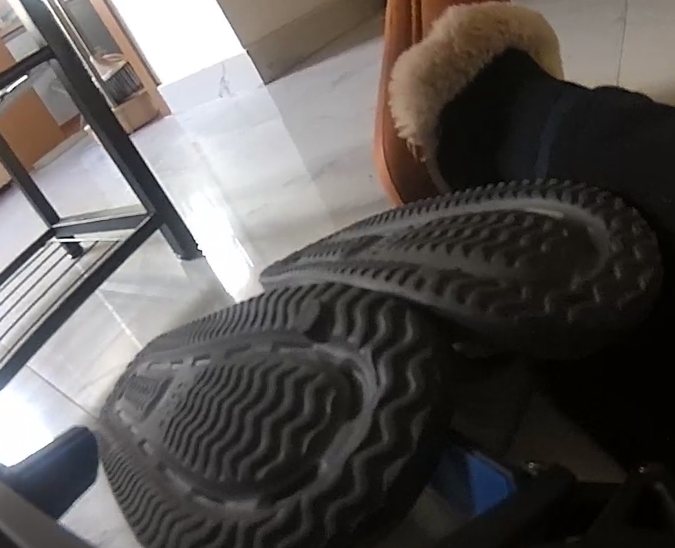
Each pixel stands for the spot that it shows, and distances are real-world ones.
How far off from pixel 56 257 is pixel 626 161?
0.748 m

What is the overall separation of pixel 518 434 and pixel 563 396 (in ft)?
0.088

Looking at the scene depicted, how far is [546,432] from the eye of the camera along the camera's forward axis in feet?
0.682

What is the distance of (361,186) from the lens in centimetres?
47.8

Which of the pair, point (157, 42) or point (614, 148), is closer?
point (614, 148)

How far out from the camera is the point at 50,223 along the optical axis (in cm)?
65.2

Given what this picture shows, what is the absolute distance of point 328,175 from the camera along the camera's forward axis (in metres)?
0.531

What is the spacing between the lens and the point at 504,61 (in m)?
0.298

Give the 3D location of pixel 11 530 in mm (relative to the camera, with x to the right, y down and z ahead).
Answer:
(-49, 40, 60)

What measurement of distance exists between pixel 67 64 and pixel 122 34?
968mm

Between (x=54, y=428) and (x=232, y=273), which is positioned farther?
(x=232, y=273)

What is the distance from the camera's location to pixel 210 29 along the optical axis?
1.059 meters

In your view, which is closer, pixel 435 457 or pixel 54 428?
pixel 435 457

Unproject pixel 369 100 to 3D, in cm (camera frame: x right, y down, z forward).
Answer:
(5.0, -24.1, 68.8)

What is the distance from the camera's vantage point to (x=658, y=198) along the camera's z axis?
0.575 feet

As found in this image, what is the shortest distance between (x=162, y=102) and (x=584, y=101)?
4.192ft

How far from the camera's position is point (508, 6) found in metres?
0.299
